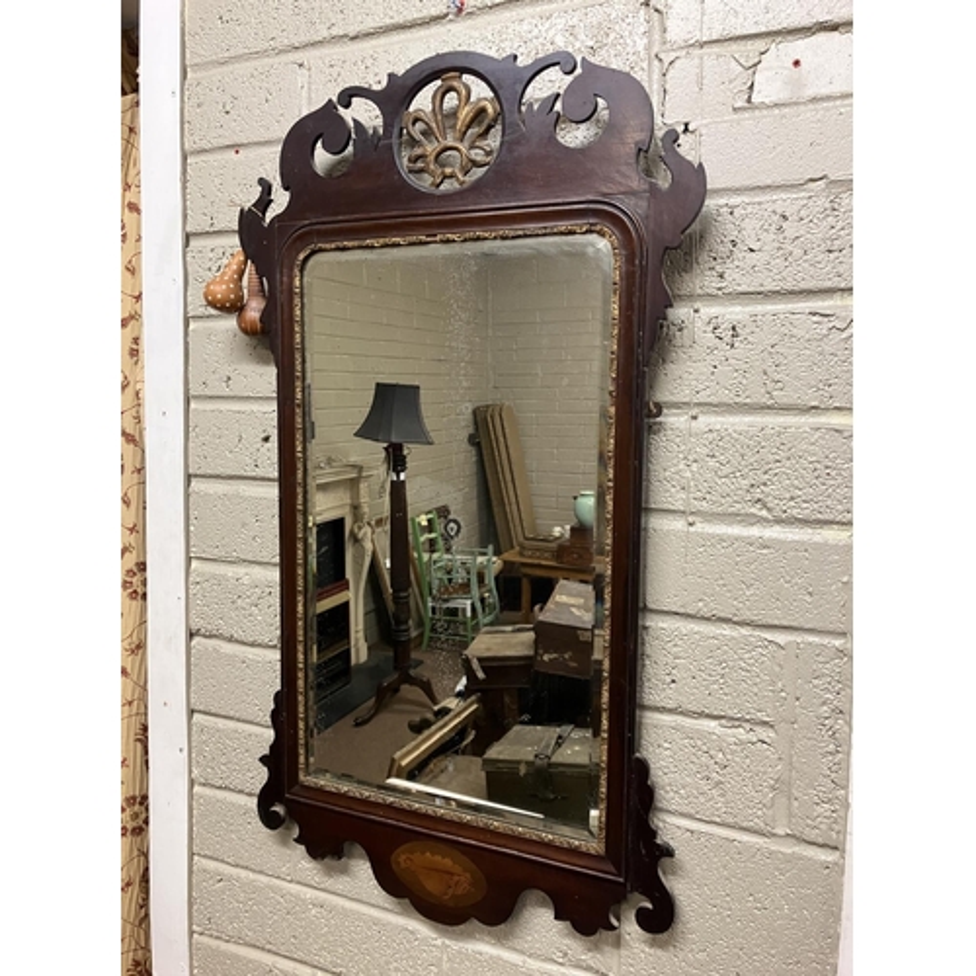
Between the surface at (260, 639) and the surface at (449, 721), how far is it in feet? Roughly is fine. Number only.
1
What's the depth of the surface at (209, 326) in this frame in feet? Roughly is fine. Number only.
5
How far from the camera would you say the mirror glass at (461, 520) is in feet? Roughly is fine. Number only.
4
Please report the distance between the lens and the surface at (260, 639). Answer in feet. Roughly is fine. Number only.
5
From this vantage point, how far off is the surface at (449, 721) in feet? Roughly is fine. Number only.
4
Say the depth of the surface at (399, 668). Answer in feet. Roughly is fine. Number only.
4
